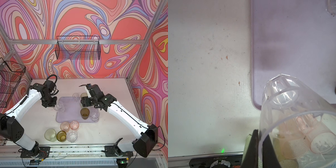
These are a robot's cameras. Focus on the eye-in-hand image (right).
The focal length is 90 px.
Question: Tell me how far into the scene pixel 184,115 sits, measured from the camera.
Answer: 27.0 centimeters or so.

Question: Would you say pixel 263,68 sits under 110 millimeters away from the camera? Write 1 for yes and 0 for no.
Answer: 0

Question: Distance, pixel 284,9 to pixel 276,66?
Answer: I get 10.6 centimeters.

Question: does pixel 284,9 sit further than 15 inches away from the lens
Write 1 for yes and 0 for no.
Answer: 0

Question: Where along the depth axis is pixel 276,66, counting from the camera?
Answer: About 21.8 centimeters.

